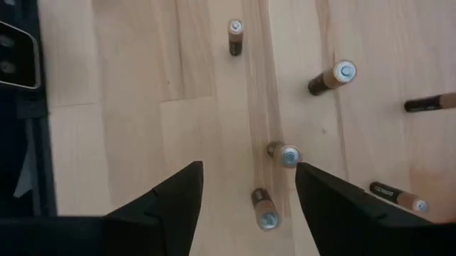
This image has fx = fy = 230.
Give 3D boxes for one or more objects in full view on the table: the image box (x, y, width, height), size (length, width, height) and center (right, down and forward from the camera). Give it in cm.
copper and black battery: [308, 60, 48, 36], [1.4, 1.2, 4.9], [6.4, -3.0, 15.0] cm
copper and black battery: [251, 188, 29, 43], [1.3, 1.3, 4.7], [2.3, 5.2, 15.2] cm
copper and black battery: [228, 19, 16, 37], [1.0, 1.0, 4.1], [0.5, -5.9, 15.7] cm

